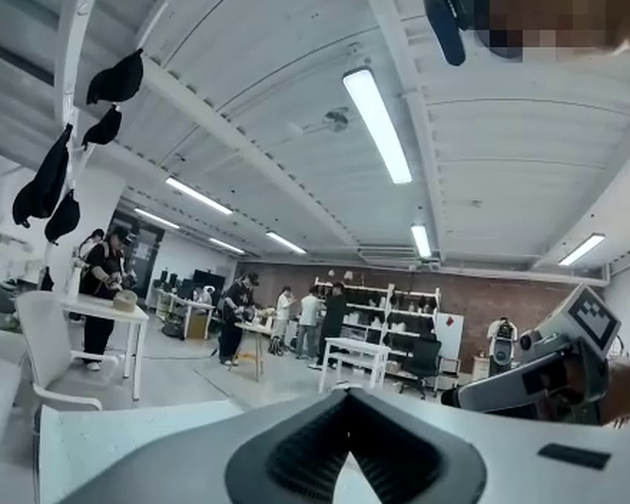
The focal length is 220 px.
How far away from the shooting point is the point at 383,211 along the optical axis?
3460 mm

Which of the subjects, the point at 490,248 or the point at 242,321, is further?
the point at 490,248

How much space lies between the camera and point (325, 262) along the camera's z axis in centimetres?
522.1

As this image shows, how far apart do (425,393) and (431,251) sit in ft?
8.803

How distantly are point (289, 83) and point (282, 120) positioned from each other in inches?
18.97

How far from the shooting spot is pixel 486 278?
3.731 m

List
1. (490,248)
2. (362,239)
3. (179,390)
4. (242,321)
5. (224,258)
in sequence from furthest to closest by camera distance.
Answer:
(224,258) > (362,239) > (490,248) > (242,321) > (179,390)

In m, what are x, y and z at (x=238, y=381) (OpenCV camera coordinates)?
(-1.038, 1.650, 2.475)

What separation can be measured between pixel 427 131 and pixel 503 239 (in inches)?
114.10

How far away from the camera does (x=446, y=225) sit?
10.676 feet

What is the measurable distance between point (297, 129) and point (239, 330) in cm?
276.3

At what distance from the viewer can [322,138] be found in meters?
2.290

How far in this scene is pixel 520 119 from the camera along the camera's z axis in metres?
1.234

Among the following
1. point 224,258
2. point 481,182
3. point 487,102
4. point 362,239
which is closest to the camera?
point 487,102

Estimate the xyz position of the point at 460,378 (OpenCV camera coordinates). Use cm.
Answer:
(274.8, 239.2, 313.9)

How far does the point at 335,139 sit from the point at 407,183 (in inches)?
43.39

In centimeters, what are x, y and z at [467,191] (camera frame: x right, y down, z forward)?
(190.5, -83.1, 234.2)

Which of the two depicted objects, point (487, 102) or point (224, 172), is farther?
point (224, 172)

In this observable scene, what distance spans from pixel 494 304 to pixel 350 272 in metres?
3.271

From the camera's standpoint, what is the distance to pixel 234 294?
3.407 m

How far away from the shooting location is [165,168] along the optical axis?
345.4 centimetres

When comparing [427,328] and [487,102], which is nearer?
[487,102]

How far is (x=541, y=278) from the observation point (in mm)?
3050
